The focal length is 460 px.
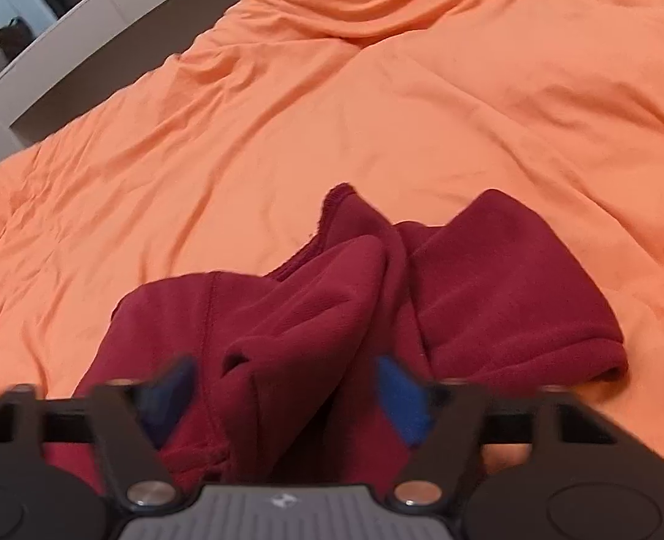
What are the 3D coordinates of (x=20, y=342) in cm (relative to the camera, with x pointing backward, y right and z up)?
(-47.4, -39.2, -9.7)

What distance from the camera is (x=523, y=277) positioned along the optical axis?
0.189 m

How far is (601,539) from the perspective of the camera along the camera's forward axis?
1.74 inches

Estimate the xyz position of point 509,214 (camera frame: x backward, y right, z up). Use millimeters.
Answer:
(-231, 96, 29)

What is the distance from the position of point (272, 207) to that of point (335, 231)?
0.160 metres

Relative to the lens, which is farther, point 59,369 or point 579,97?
point 59,369

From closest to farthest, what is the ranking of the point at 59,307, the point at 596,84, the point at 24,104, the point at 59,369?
the point at 596,84
the point at 59,369
the point at 59,307
the point at 24,104

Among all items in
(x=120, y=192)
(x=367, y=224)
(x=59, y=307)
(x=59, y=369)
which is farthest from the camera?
(x=120, y=192)

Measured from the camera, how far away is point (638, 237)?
0.222 metres

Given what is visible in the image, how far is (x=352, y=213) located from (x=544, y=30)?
288 millimetres

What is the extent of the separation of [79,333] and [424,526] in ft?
1.602

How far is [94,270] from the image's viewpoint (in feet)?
1.712

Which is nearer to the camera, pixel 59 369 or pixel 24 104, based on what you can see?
pixel 59 369

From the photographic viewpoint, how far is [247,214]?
43.3 centimetres

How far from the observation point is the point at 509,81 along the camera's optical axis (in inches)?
13.68

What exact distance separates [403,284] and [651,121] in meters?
0.244

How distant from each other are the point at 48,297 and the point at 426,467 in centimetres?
63.1

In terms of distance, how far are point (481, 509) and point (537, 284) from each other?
147 millimetres

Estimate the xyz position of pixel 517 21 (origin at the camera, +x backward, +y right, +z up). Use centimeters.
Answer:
(-41.0, 20.9, 26.5)

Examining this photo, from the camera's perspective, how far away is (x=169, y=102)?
2.544ft

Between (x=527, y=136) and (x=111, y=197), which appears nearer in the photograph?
(x=527, y=136)

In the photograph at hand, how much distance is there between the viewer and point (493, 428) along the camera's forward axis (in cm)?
8.6

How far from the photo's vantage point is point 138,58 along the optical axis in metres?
1.609
